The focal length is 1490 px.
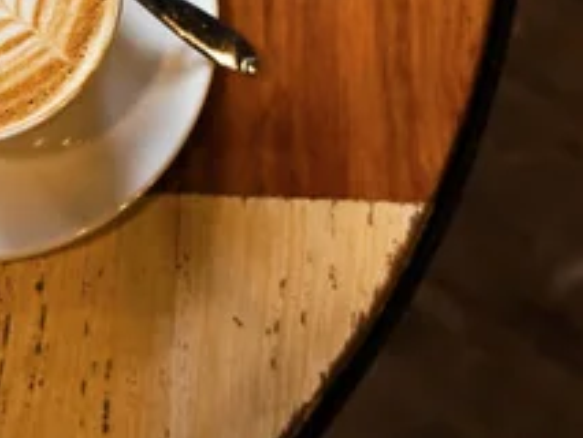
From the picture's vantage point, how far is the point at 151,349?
57 cm

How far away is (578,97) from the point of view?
100 centimetres

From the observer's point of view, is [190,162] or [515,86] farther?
[515,86]

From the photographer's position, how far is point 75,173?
1.87 ft

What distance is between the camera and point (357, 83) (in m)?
0.59

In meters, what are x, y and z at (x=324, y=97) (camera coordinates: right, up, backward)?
(0.01, 0.05, -0.59)

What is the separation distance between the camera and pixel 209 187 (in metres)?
0.59

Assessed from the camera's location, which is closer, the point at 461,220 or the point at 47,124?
the point at 47,124

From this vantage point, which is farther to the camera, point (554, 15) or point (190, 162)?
point (554, 15)

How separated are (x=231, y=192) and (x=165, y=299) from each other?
0.05m

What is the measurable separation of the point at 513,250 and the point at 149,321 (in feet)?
1.42

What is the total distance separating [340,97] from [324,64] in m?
0.01

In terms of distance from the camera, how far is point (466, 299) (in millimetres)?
940

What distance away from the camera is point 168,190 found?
59cm

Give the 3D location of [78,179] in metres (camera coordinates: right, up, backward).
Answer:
(-0.08, 0.02, -0.57)

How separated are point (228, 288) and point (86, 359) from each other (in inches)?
2.4

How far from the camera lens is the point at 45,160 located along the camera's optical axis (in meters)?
0.57

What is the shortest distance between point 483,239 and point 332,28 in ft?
1.29

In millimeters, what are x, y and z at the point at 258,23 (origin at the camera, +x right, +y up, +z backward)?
(-13, 78, -591)

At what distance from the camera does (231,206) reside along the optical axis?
59cm

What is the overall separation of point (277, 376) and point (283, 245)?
5 cm
